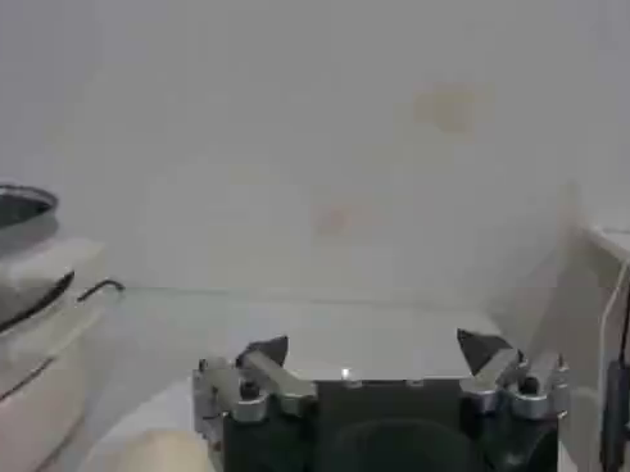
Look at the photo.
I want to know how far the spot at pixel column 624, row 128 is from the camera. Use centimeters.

61.6 cm

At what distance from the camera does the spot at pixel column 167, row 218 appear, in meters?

0.693 m

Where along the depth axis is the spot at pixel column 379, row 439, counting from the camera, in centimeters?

10.2 cm

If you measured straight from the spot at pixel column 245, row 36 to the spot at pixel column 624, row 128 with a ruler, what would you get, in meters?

0.596 m

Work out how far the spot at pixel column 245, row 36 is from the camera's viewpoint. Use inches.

23.7 in

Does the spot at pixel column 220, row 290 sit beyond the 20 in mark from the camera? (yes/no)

Yes

